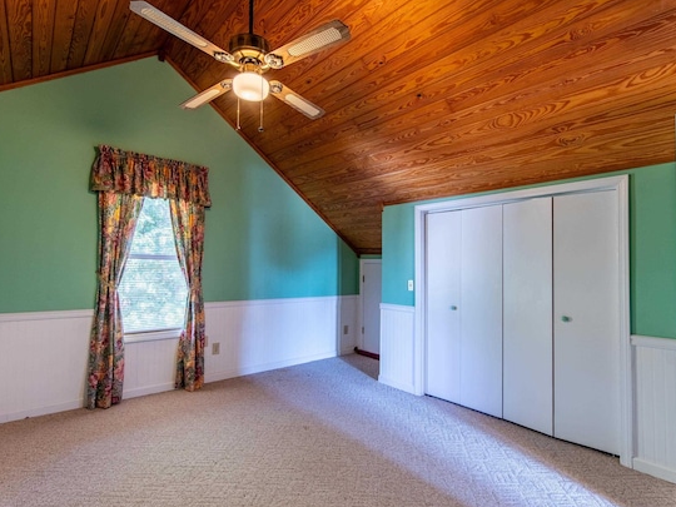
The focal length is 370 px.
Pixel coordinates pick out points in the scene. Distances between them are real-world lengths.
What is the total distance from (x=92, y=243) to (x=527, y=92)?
3576 millimetres

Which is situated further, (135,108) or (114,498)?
(135,108)

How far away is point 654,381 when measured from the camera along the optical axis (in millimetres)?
2430

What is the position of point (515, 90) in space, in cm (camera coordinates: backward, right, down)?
(-231, 107, -99)

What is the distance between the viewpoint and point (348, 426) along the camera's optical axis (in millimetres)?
2971

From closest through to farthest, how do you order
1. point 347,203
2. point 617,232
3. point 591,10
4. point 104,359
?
1. point 591,10
2. point 617,232
3. point 104,359
4. point 347,203

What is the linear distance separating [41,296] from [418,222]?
345 centimetres

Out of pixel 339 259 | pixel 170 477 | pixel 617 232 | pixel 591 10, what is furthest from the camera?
pixel 339 259

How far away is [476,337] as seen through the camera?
340cm

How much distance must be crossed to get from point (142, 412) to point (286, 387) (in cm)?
137

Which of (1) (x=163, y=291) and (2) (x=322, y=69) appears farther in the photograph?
(1) (x=163, y=291)

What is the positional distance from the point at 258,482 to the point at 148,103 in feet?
11.2

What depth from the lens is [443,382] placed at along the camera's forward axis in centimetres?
365

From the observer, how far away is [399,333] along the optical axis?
13.1 feet

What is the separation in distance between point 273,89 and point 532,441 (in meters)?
3.05

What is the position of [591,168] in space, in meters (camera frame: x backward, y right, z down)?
(-2.69, 1.78, -0.60)

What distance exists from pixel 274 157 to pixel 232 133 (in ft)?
1.75

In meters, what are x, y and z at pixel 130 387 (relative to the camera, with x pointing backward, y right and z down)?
(-3.43, -1.97, 1.27)

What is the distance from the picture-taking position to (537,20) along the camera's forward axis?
1.92 metres

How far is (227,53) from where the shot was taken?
184 cm

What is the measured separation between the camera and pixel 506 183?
3.15m

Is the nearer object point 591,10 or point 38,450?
point 591,10

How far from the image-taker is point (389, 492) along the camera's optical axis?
83.5 inches
